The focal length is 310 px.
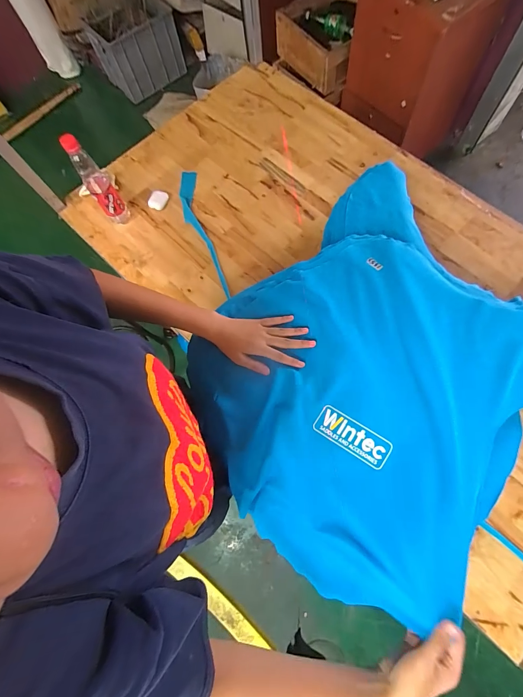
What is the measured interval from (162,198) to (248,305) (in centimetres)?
49.0

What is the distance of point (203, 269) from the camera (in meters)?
0.81

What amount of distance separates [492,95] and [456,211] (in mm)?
1706

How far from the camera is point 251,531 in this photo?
132.5cm

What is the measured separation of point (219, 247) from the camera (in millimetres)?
828

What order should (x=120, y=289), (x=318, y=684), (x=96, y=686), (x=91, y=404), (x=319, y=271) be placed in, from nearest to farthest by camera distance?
1. (x=96, y=686)
2. (x=91, y=404)
3. (x=318, y=684)
4. (x=120, y=289)
5. (x=319, y=271)

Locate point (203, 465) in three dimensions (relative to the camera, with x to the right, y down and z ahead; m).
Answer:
(-0.068, 0.139, 0.361)

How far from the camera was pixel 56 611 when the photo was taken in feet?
0.64

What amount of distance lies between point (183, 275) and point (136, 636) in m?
0.72

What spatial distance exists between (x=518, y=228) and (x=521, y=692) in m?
1.60

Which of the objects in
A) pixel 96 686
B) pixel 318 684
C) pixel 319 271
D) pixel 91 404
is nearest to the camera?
pixel 96 686

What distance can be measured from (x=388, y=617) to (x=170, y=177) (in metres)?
1.72

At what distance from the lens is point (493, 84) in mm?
1762

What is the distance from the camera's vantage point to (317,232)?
0.80 meters

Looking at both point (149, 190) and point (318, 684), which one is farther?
point (149, 190)

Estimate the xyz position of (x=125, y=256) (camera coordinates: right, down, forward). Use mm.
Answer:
(-355, -240, 847)

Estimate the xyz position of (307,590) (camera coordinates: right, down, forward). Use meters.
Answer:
(0.194, 1.027, 1.230)

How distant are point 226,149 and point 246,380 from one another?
74.9cm

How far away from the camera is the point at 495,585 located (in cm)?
51.9

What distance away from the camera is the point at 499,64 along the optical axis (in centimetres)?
167.9

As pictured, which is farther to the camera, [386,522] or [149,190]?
[149,190]

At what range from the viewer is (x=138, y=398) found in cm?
31.4
